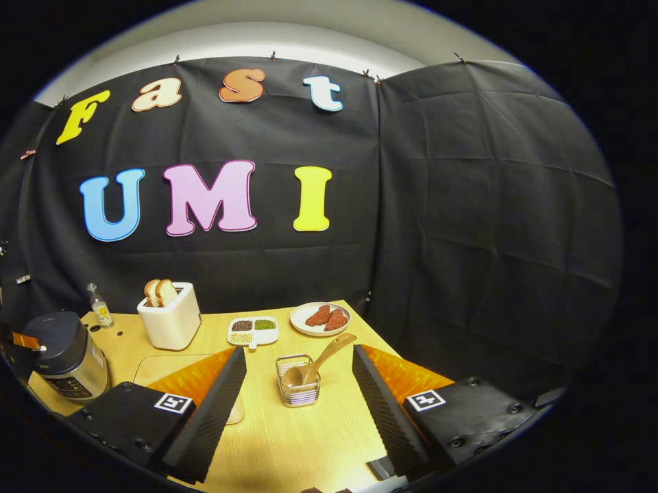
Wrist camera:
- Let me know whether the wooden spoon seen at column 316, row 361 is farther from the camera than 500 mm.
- no
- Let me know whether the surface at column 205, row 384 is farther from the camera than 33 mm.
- yes
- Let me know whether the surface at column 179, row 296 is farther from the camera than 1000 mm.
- no
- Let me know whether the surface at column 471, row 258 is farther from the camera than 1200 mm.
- no
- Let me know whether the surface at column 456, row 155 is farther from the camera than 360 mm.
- yes
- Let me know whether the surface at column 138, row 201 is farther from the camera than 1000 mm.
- no
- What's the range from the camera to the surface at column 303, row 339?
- 581 mm
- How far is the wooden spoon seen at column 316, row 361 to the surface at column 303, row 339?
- 256 mm
